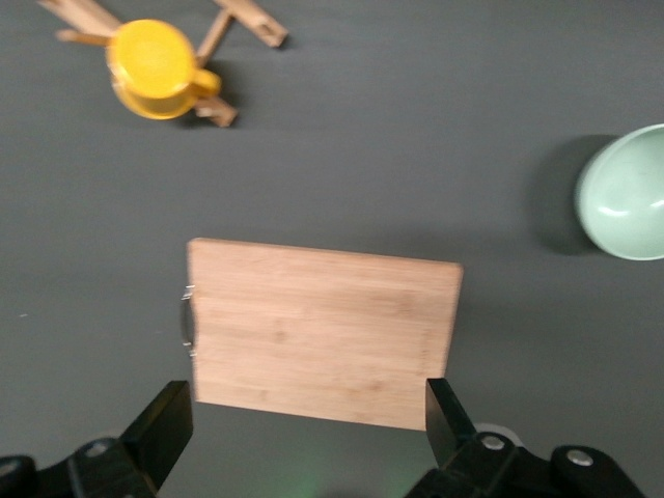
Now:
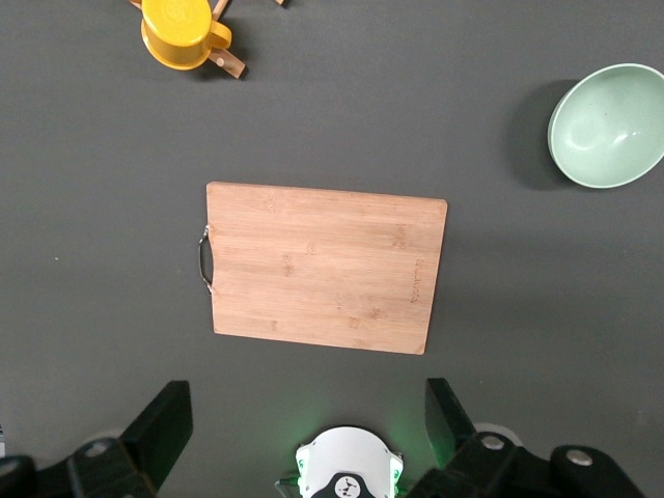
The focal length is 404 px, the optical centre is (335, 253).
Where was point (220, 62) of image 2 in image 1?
[203, 113]
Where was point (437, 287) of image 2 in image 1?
[447, 358]
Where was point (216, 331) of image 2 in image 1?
[199, 399]
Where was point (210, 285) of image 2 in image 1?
[192, 350]
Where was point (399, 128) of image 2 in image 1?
[408, 184]
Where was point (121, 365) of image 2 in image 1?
[94, 432]
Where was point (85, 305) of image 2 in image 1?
[54, 366]
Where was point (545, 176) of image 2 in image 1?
[572, 240]
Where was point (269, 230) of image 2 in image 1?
[259, 293]
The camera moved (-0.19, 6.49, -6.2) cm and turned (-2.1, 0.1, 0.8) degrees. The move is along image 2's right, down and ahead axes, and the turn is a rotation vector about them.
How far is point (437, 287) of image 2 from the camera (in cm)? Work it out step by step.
Same point in image 1: (447, 358)
Lens distortion: small
With the camera's turn undone = (447, 358) rotated by (2.1, -0.1, -0.8) degrees = (447, 341)
Parallax in y = 341 - 287 = 54 px
Pixels from centre = 341 - 253 = 88 px
Depth = (focal length * move down - pixels from centre * move ahead) / parallax = (404 * 6.49 - 88 * (-6.2)) / 54 = (2621.96 - (-545.6)) / 54 = 3167.56 / 54 = 58.7 cm
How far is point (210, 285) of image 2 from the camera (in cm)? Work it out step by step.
Same point in image 1: (192, 350)
Lens distortion: small
With the camera's turn undone = (192, 350) rotated by (2.1, -0.1, -0.8) degrees = (194, 336)
Parallax in y = 336 - 285 = 51 px
Pixels from centre = 336 - 253 = 83 px
Depth = (focal length * move down - pixels from centre * move ahead) / parallax = (404 * 6.49 - 83 * (-6.2)) / 51 = (2621.96 - (-514.6)) / 51 = 3136.56 / 51 = 61.5 cm
